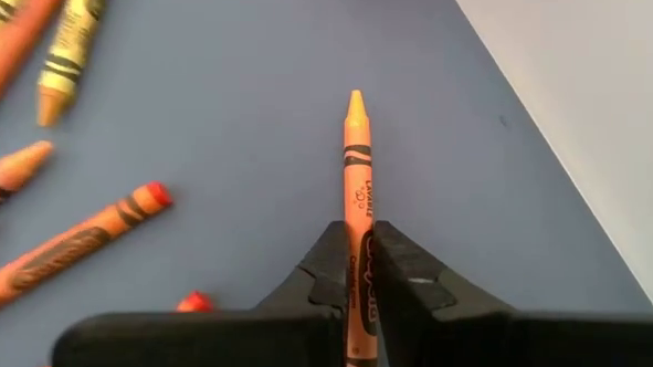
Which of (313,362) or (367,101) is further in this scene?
(367,101)

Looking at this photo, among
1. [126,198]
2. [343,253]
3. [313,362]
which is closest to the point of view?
[313,362]

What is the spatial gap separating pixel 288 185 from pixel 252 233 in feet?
0.065

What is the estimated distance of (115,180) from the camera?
11.9 centimetres

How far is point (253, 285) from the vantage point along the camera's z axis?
4.35 inches

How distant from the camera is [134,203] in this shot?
113 mm

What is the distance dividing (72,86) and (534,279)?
16.8cm

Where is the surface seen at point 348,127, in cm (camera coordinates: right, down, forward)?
(0.7, -1.8, 11.9)

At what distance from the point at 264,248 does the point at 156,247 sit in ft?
0.113

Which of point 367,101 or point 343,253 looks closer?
point 343,253

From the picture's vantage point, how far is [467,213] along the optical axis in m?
0.117

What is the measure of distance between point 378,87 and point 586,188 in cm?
7.9

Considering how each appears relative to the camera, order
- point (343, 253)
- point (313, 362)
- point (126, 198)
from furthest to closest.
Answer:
point (126, 198)
point (343, 253)
point (313, 362)

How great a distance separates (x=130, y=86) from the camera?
0.420 feet

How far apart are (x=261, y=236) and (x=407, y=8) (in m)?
0.102

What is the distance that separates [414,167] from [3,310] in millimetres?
135

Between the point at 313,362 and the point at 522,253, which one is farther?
the point at 522,253

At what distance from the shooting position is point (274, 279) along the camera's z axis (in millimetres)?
111

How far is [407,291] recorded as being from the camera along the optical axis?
0.071 meters

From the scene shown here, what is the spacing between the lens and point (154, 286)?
0.110 m

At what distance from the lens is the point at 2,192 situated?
0.114m

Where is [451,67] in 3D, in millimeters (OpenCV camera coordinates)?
(46, -43, 132)

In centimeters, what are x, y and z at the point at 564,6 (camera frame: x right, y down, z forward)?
(9.4, -7.0, 13.9)
